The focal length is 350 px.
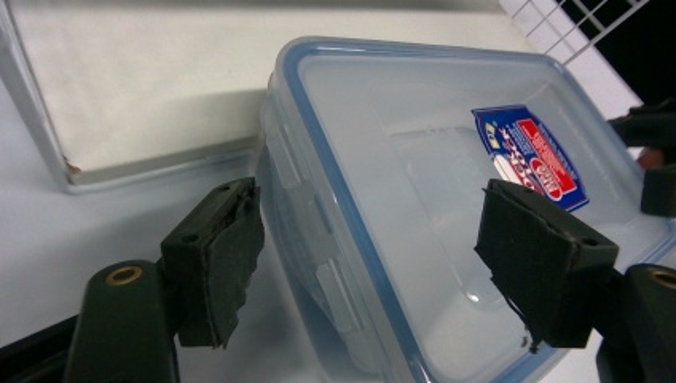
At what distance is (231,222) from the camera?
0.266 ft

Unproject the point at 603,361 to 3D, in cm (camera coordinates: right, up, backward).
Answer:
(4.9, -3.1, -6.3)

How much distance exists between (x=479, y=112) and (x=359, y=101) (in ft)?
0.18

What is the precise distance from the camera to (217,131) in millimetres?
151

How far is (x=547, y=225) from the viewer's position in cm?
7.3

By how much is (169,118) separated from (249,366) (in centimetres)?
10.3

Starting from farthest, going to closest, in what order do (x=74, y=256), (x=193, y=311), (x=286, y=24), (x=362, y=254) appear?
1. (x=286, y=24)
2. (x=74, y=256)
3. (x=362, y=254)
4. (x=193, y=311)

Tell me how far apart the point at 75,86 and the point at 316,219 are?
0.11m

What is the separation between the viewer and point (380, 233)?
95mm

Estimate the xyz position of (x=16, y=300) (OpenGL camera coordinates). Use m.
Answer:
(-0.101, -0.034, -0.108)

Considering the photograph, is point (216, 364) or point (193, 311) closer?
point (193, 311)

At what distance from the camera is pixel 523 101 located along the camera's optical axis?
160 millimetres

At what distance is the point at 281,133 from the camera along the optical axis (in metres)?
0.11

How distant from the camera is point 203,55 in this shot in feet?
0.54

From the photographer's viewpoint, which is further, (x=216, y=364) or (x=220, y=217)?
(x=216, y=364)

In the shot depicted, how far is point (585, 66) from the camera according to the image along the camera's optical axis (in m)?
0.43

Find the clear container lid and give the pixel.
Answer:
(415, 160)

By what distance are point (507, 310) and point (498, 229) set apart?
2.3 centimetres
